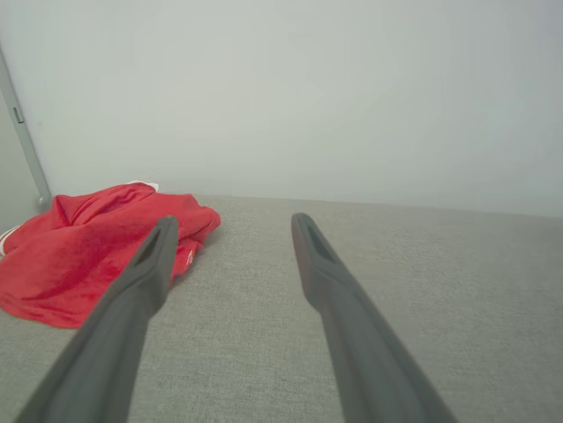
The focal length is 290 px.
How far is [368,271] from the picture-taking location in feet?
1.049

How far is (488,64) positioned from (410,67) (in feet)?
0.454

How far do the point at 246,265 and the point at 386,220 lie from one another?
22.4 centimetres

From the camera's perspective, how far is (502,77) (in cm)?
54.8

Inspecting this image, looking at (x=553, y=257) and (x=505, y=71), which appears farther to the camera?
(x=505, y=71)

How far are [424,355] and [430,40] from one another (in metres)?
0.528

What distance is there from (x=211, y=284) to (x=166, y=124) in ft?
1.478

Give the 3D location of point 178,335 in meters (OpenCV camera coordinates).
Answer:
(-0.087, 0.105, 0.235)

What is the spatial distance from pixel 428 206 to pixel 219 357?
596 millimetres

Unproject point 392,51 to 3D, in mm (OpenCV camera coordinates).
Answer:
(201, -291, 531)

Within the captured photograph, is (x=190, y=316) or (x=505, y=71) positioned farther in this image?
(x=505, y=71)

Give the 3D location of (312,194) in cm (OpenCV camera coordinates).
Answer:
(6.8, -3.8, 66.4)

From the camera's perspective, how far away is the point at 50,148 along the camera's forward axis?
63.2 centimetres

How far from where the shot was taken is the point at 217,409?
0.192 m

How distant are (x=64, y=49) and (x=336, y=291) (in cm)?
74.4

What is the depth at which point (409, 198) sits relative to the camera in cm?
66.2

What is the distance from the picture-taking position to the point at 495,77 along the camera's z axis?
549mm

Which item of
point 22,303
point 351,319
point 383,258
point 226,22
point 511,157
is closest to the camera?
point 351,319

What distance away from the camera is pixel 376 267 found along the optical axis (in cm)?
32.6

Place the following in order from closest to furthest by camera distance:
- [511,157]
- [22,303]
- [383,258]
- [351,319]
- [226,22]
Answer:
[351,319], [22,303], [383,258], [226,22], [511,157]

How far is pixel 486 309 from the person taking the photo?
0.928ft

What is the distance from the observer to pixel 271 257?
33.1 cm

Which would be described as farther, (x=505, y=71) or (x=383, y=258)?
(x=505, y=71)
